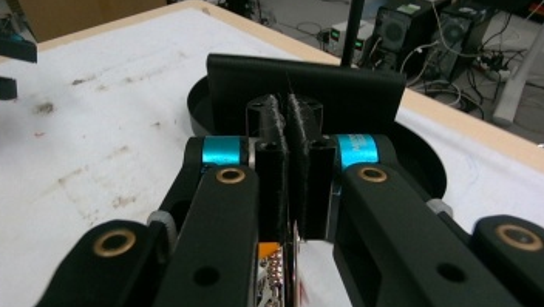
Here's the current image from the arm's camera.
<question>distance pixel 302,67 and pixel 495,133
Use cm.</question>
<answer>26.7 cm</answer>
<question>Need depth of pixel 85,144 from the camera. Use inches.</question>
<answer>14.4 in</answer>
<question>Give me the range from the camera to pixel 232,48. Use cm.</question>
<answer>54.1 cm</answer>
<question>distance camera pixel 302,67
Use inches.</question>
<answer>12.3 in</answer>
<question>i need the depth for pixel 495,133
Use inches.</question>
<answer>16.3 in</answer>
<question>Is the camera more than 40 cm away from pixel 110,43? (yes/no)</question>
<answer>yes</answer>
